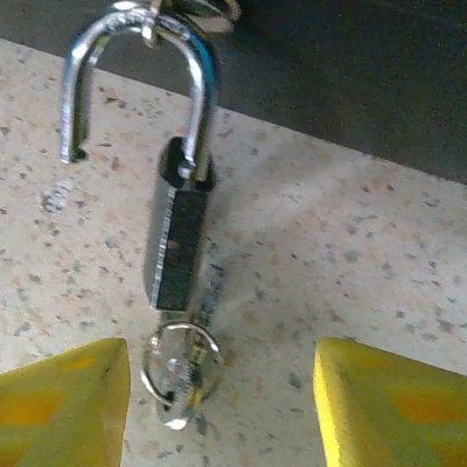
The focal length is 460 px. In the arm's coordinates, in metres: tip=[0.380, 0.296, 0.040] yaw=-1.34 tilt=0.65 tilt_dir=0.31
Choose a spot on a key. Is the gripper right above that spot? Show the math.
Key: pixel (181, 374)
Where the gripper would land: (227, 343)
Error right in the image ≈ -0.012 m
Error up in the image ≈ -0.007 m
Image right, in the arm's axes = (cos(yaw), sin(yaw)) = (cos(-1.34), sin(-1.34)) = (0.229, -0.973)
Image up, in the arm's axes = (-sin(yaw), cos(yaw)) = (0.973, 0.229)
Move = error right * image right + error up * image up = -0.012 * (0.229, -0.973) + (-0.007) * (0.973, 0.229) = (-0.010, 0.010) m
New position = tip + move = (0.380, 0.296) + (-0.010, 0.010) = (0.370, 0.306) m
Distance to move = sqrt((-0.010)^2 + 0.010^2) = 0.014 m
Lined up (within 0.02 m)? 0.014 < 0.02, so yes
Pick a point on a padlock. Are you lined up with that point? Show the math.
Padlock: pixel (178, 239)
Where the gripper would land: (227, 343)
Error right in the image ≈ -0.009 m
Error up in the image ≈ 0.025 m
Image right, in the arm's axes = (cos(yaw), sin(yaw)) = (cos(-1.34), sin(-1.34)) = (0.229, -0.973)
Image up, in the arm's axes = (-sin(yaw), cos(yaw)) = (0.973, 0.229)
Move = error right * image right + error up * image up = -0.009 * (0.229, -0.973) + 0.025 * (0.973, 0.229) = (0.022, 0.014) m
New position = tip + move = (0.380, 0.296) + (0.022, 0.014) = (0.402, 0.310) m
Distance to move = sqrt(0.022^2 + 0.014^2) = 0.026 m
Lined up (within 0.02 m)? 0.026 >= 0.02, so no
